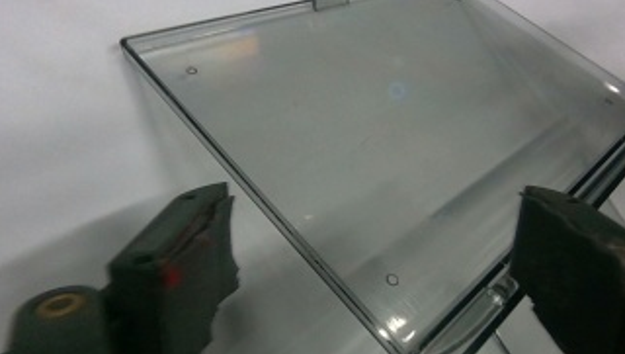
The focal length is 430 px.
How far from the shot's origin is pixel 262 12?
0.169m

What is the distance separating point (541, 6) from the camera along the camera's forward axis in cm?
27.2

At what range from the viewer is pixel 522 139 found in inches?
7.99

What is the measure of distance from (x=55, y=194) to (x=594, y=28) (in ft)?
1.118

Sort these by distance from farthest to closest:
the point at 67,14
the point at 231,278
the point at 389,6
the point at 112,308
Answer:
the point at 389,6 → the point at 67,14 → the point at 231,278 → the point at 112,308

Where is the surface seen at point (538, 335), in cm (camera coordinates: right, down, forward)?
(8.6, 6.0, 15.3)

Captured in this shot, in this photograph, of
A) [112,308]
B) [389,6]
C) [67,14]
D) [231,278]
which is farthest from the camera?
[389,6]

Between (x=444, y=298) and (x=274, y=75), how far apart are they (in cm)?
10.0

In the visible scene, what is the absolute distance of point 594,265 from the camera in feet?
0.224

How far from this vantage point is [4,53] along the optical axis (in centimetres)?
12.3

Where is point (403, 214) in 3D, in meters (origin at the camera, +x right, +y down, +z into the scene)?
(0.034, 0.014, 0.154)

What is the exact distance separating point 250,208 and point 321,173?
2.9cm

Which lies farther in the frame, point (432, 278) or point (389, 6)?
point (389, 6)

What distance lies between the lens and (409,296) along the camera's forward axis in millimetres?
139

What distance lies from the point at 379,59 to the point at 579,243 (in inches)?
5.13

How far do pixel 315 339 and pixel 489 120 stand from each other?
135 mm

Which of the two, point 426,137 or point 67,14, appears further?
point 426,137

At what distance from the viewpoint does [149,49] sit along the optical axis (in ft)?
0.466

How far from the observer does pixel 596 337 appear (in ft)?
0.223

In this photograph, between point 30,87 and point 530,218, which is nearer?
point 530,218

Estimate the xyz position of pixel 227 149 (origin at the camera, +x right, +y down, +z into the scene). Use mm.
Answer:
(-27, -9, 137)

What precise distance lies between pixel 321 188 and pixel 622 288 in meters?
0.095

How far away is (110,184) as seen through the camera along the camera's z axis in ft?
0.388
